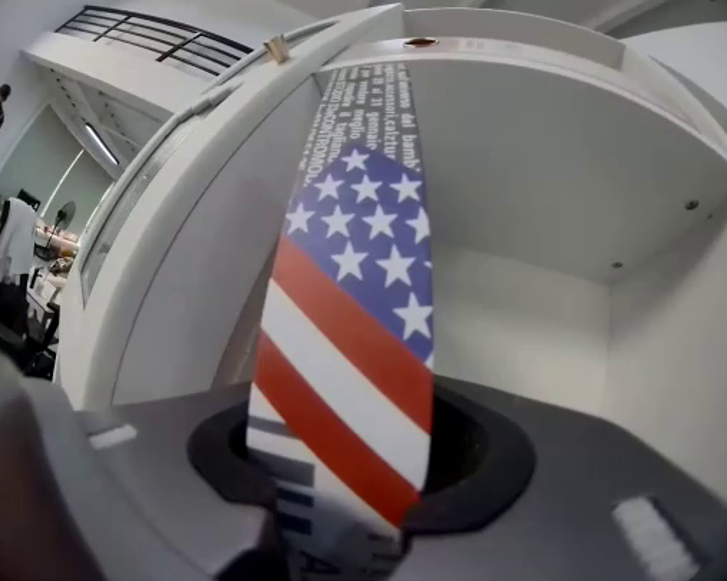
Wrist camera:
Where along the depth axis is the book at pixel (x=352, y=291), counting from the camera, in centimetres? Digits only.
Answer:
5.8
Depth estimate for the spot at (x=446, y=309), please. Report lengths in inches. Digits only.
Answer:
11.0
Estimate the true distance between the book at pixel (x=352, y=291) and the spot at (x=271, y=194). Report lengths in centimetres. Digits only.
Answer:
12.6
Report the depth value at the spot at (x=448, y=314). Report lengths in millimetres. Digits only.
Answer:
278
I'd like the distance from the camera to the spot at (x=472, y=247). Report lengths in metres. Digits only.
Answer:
0.285
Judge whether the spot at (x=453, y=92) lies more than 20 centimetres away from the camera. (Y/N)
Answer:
N.
